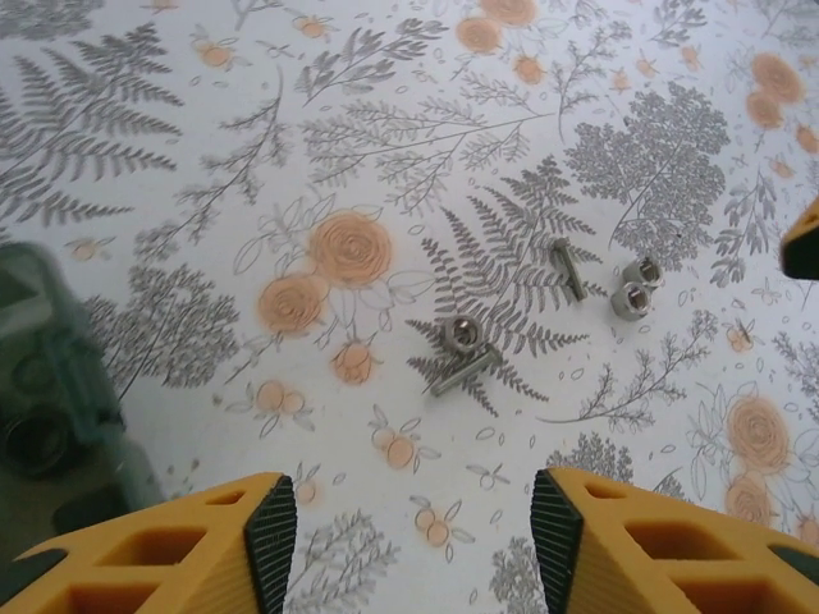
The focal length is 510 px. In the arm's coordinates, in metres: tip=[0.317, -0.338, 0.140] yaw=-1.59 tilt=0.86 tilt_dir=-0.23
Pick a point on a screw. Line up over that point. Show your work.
Screw: pixel (463, 372)
Spot straight below the gripper: (344, 505)
Error right in the picture ≈ 0.054 m
Error up in the picture ≈ 0.058 m
Picture right, in the arm's axes = (cos(yaw), sin(yaw)) = (cos(-1.59), sin(-1.59)) = (-0.019, -1.000)
Picture up, in the arm's axes = (-sin(yaw), cos(yaw)) = (1.000, -0.019)
Move = error right × picture right + error up × picture up = 0.054 × (-0.019, -1.000) + 0.058 × (1.000, -0.019) = (0.057, -0.055) m
Goal = tip + move = (0.317, -0.338) + (0.057, -0.055) = (0.374, -0.393) m
Length of the move = √(0.057² + (-0.055)²) = 0.079 m
Lined up to begin with (within 0.02 m)? 0.079 ≥ 0.02, so no
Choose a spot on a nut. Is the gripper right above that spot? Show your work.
Nut: pixel (462, 335)
Spot straight below the gripper: (344, 505)
Error right in the picture ≈ 0.055 m
Error up in the picture ≈ 0.076 m
Picture right, in the arm's axes = (cos(yaw), sin(yaw)) = (cos(-1.59), sin(-1.59)) = (-0.019, -1.000)
Picture up, in the arm's axes = (-sin(yaw), cos(yaw)) = (1.000, -0.019)
Move = error right × picture right + error up × picture up = 0.055 × (-0.019, -1.000) + 0.076 × (1.000, -0.019) = (0.075, -0.056) m
Goal = tip + move = (0.317, -0.338) + (0.075, -0.056) = (0.392, -0.394) m
Length of the move = √(0.075² + (-0.056)²) = 0.094 m
Lined up (within 0.02 m)? 0.094 ≥ 0.02, so no
